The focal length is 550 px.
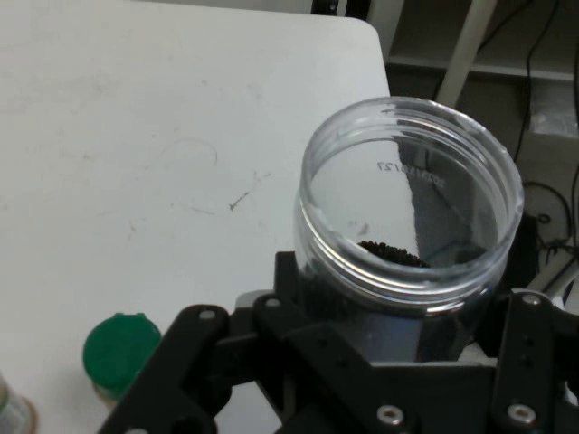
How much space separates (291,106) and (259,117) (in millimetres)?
34

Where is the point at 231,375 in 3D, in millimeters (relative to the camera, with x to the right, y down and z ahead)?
(-15, 40, 138)

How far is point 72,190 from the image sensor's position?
1.394 feet

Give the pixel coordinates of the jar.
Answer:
(412, 237)

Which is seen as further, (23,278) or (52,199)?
(52,199)

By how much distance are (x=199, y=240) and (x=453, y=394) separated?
315mm

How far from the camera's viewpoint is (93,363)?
24.6 cm

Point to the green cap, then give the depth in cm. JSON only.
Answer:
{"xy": [120, 351], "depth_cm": 24.9}

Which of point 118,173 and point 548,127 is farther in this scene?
point 548,127

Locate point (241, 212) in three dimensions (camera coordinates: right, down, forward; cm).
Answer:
(-3.8, -0.3, 42.6)

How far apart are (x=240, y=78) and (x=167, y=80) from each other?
0.219 feet

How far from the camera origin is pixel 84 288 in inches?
14.85

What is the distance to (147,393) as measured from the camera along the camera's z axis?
107 mm

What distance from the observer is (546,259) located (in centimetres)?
107.4

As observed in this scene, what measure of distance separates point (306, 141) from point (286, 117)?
34 mm

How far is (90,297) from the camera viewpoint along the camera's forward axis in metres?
0.37

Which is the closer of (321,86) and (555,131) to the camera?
(321,86)

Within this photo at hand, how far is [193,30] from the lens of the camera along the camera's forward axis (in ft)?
1.82

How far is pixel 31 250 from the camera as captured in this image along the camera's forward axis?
15.40 inches
